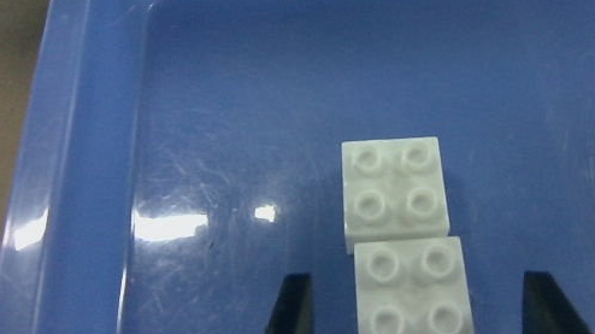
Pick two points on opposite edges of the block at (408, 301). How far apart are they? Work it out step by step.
True size ≈ 3.3 cm
Edge pixels: (356, 306), (467, 297)
Size in the image = sqrt((467 - 356)^2 + (306 - 297)^2) = 111 px
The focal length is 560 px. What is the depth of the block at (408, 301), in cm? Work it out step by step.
Distance from the camera = focal length * true size / size in the image = 560 * 3.3 / 111 = 16.6 cm
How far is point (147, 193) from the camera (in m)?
0.213
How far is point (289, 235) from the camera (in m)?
0.205
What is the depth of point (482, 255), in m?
0.202
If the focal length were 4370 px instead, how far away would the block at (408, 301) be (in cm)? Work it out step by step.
Distance from the camera = focal length * true size / size in the image = 4370 * 3.3 / 111 = 129.9 cm
